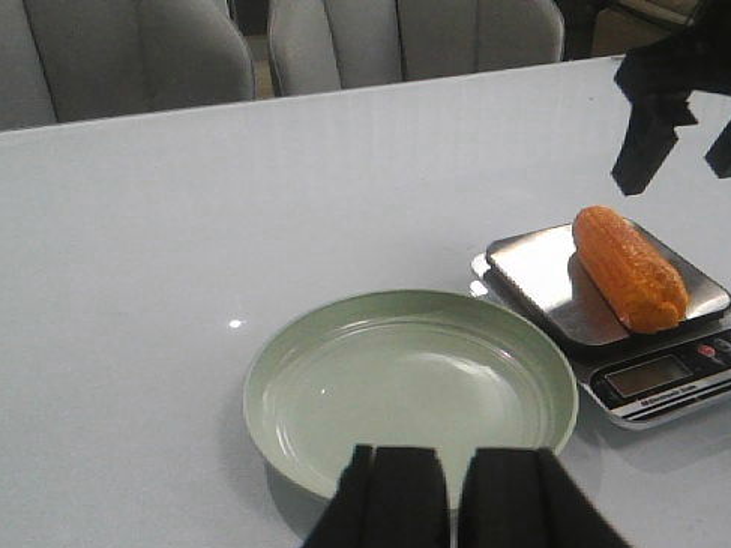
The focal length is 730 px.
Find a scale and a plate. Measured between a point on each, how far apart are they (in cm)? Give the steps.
Scale: pixel (646, 379), depth ≈ 46.1 cm
Plate: pixel (449, 374), depth ≈ 47.8 cm
Difference in the image plane ≈ 12.3 cm
Depth difference = 47.8 − 46.1 = 1.7 cm
Straight-line distance = √(difference in the image plane² + depth difference²) = √(12.3² + 1.7²) = 12.4 cm
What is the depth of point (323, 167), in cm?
74.1
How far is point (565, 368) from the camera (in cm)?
45.5
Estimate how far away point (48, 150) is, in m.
0.74
